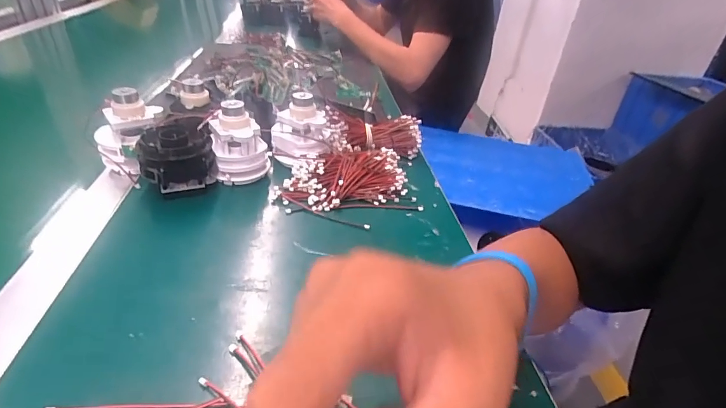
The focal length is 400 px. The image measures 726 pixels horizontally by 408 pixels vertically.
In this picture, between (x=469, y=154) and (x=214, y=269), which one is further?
(x=469, y=154)

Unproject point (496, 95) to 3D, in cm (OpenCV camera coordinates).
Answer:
(80.5, -65.2, 239.1)

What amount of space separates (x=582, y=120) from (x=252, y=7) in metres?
1.605

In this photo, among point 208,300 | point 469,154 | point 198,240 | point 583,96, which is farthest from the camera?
point 583,96

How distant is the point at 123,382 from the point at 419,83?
0.851m

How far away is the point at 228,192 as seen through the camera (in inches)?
17.07

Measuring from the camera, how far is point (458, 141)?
1029 millimetres

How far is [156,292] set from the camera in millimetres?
308

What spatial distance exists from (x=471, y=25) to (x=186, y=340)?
0.900m

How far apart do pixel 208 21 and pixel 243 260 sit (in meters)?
2.553

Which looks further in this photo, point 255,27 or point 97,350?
point 255,27

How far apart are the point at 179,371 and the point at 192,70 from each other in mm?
609

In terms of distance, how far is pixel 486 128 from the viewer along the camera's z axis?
8.227ft

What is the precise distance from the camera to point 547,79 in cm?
242.5

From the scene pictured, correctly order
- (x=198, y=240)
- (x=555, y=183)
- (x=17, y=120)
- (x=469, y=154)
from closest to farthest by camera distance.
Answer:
(x=198, y=240), (x=555, y=183), (x=469, y=154), (x=17, y=120)

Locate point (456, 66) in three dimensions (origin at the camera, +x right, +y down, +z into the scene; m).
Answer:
(0.235, -0.344, 0.995)

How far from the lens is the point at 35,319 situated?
0.275 metres

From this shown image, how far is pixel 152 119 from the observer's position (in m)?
0.420

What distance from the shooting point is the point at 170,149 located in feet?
1.230

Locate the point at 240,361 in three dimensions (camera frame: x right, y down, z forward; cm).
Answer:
(-8.1, 10.5, 26.4)

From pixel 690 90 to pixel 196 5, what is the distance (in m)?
2.696

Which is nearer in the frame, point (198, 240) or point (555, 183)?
point (198, 240)

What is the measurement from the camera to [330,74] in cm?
76.3
